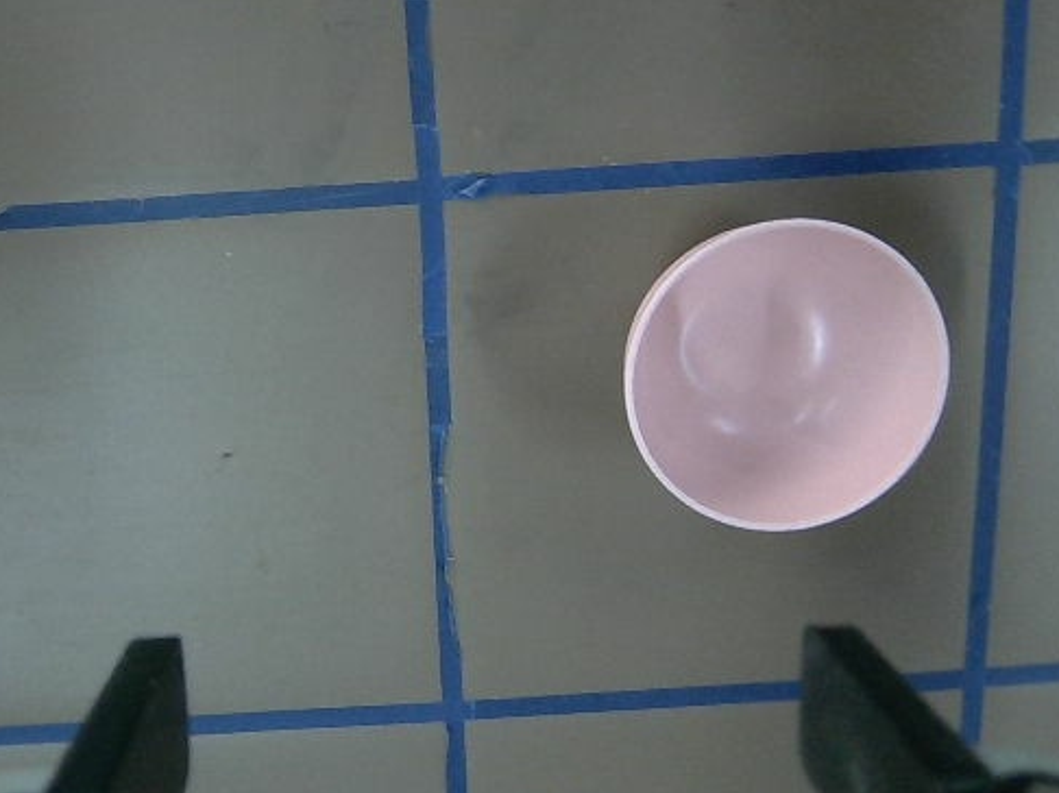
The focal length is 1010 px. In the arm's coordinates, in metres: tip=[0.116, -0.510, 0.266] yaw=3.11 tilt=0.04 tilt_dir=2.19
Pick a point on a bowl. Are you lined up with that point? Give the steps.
Bowl: at (787, 351)
Where the gripper would land: (428, 341)
Offset right in the picture: about 0.147 m
Offset up in the picture: about -0.007 m
Picture right, in the arm's axes = (cos(yaw), sin(yaw)) = (cos(3.11), sin(3.11)) = (-1.000, 0.032)
Picture up, in the arm's axes = (-sin(yaw), cos(yaw)) = (-0.032, -1.000)
Move = offset right * picture right + offset up * picture up = 0.147 * (-1.000, 0.032) + (-0.007) * (-0.032, -1.000) = (-0.147, 0.012) m
Goal = tip + move = (0.116, -0.510) + (-0.147, 0.012) = (-0.031, -0.498) m
Distance to move = sqrt((-0.147)^2 + 0.012^2) = 0.147 m
Lined up (within 0.02 m)? 0.147 >= 0.02, so no
